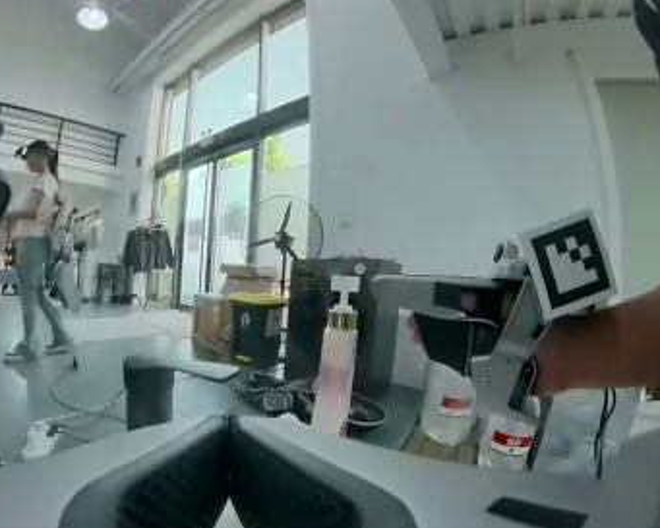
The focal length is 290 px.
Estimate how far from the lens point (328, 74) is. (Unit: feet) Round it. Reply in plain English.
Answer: Estimated at 10 ft.
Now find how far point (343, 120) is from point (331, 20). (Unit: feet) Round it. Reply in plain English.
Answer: 4 ft
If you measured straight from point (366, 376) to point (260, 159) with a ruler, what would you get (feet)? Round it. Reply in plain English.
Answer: Around 10 ft.
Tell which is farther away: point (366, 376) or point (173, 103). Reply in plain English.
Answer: Point (173, 103).
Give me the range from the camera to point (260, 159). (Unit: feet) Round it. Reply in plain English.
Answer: 12 ft or so.
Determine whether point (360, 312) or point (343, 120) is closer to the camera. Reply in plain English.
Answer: Point (360, 312).
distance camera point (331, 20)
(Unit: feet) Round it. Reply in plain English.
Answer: Depth: 10 ft.
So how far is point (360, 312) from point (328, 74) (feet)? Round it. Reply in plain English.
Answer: About 8 ft.
